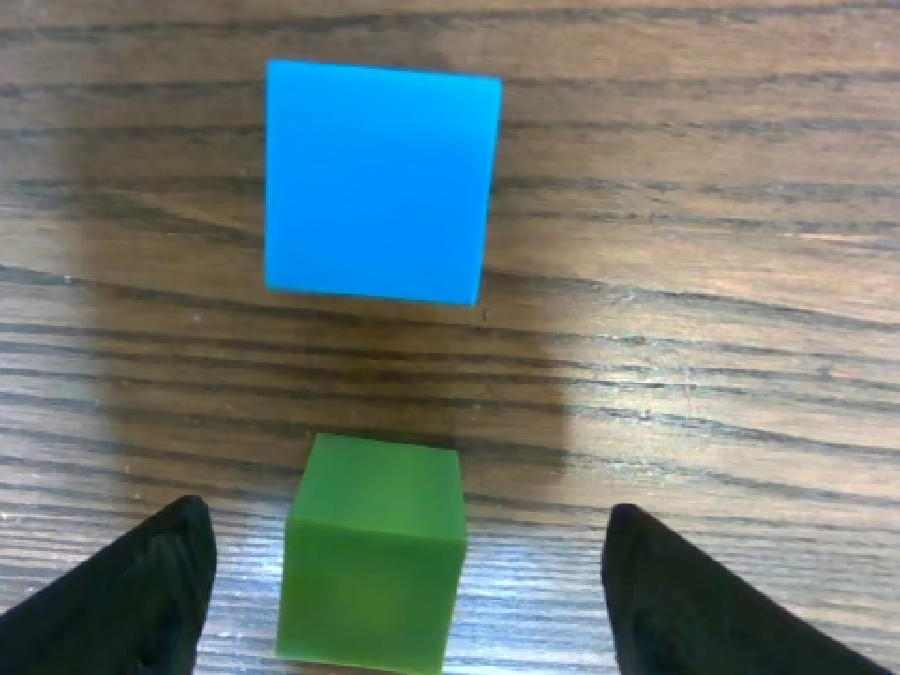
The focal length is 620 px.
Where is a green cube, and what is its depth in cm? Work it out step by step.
Position in the image: (375, 559)
Endpoints: (283, 543), (462, 565)
Span in pixels = √((462 - 283)² + (565 - 543)²) = 180 px
Physical span ≈ 2.6 cm
Depth = focal length · physical span / span in pixels = 620 · 2.6 / 180 = 9.0 cm
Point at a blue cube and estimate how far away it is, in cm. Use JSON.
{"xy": [377, 182], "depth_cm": 7.3}
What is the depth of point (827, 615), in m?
0.121
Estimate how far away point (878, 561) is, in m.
0.117
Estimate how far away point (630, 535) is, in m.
0.084
